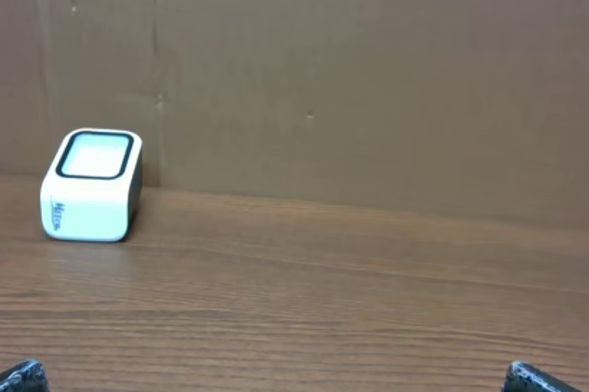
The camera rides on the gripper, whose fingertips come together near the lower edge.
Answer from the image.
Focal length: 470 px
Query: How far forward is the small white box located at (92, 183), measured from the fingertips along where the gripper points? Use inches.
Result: 14.8 inches.
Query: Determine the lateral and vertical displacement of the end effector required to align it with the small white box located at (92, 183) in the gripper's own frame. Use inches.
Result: Left by 7.4 inches, then down by 3.8 inches.
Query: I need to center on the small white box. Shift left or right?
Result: Left.
